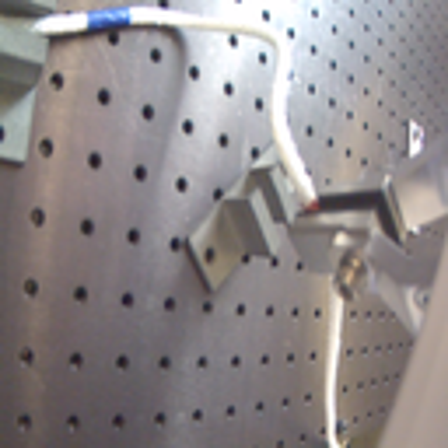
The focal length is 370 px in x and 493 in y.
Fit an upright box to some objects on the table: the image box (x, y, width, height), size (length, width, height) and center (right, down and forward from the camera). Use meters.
1. gray plastic bracket: [189, 147, 109, 143], [0.071, 0.038, 0.029], [0.015, -0.002, 0.210] m

